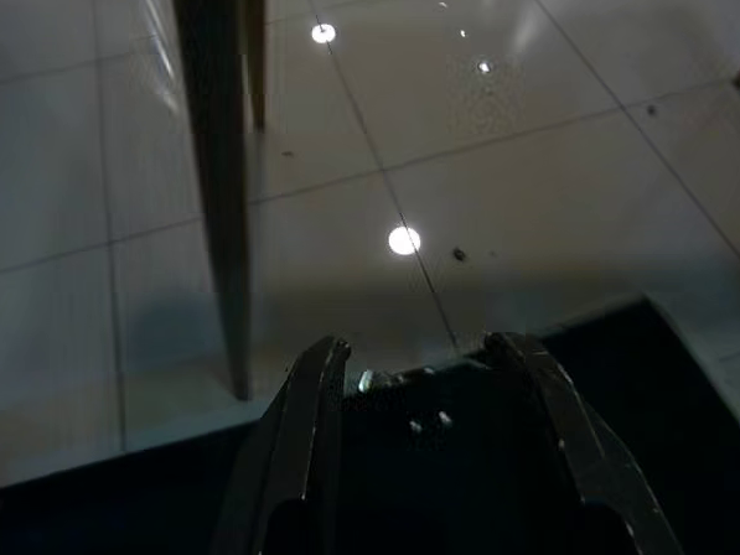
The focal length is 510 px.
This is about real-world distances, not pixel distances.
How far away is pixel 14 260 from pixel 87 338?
0.227 m

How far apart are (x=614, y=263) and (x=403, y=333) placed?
0.413 m

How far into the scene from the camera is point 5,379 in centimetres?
85.2

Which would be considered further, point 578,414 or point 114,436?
point 114,436

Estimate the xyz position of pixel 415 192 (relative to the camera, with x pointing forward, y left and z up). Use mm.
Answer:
(1020, -93, 170)

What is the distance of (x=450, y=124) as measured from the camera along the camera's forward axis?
1.103 metres

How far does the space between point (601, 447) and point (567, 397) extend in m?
0.011

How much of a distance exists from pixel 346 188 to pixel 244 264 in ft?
1.736

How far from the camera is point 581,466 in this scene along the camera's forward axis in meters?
0.071

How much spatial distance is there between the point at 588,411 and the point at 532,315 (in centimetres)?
84.9

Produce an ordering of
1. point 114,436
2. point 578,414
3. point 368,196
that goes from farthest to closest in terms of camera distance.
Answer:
1. point 368,196
2. point 114,436
3. point 578,414

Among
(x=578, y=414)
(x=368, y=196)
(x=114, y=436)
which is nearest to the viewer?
(x=578, y=414)

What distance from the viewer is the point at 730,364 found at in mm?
843

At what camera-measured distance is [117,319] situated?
0.898 m

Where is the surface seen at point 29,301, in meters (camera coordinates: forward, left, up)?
(0.908, 0.606, -0.043)

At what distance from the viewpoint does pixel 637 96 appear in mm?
1137

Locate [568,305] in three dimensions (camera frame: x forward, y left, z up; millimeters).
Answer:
(899, -351, -49)

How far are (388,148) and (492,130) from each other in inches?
9.06

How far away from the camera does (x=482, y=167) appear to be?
41.21 inches

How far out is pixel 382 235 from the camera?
3.197 ft

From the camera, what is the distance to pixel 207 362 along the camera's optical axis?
34.10 inches

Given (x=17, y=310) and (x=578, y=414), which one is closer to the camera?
(x=578, y=414)
